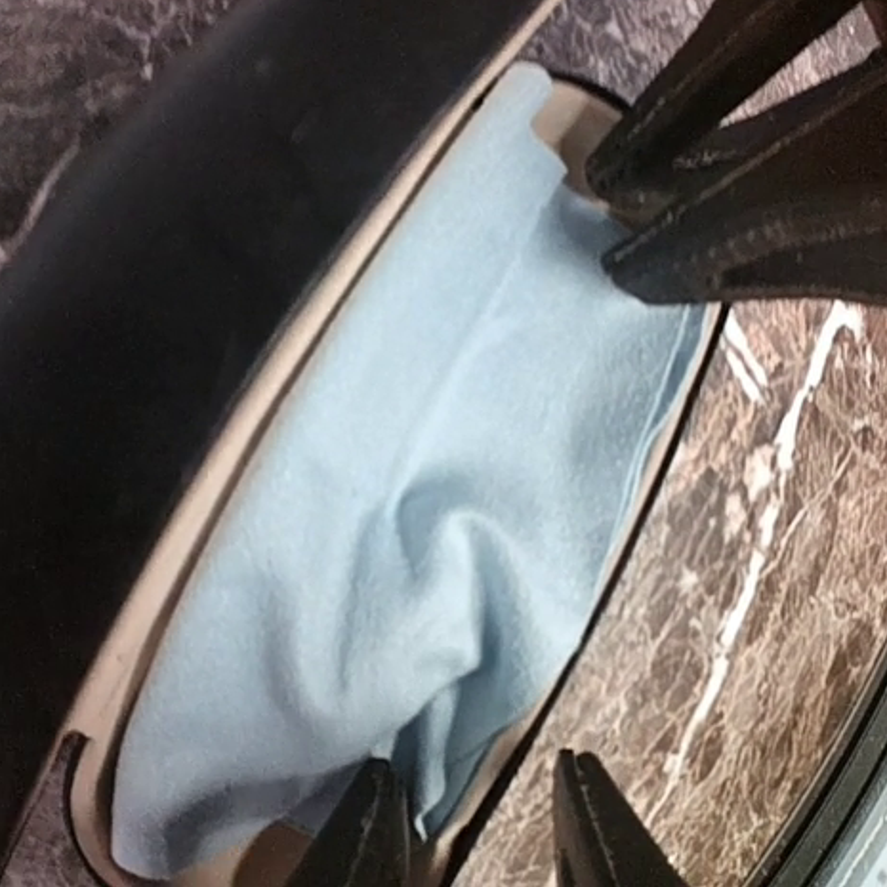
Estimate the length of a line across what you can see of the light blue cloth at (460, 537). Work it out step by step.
Real size ≈ 5.8 cm
Edge pixels: (267, 433), (592, 609)
Size in the image = √((592 − 267)² + (609 − 433)²) = 370 px
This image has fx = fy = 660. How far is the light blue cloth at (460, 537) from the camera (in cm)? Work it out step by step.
Distance from the camera = focal length × real size / size in the image = 660 × 5.8 / 370 = 10.3 cm
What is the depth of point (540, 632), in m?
0.097
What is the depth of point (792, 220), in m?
0.074
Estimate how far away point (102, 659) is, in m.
0.086
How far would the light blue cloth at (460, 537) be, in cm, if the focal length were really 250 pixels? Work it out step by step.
Distance from the camera = focal length × real size / size in the image = 250 × 5.8 / 370 = 3.9 cm
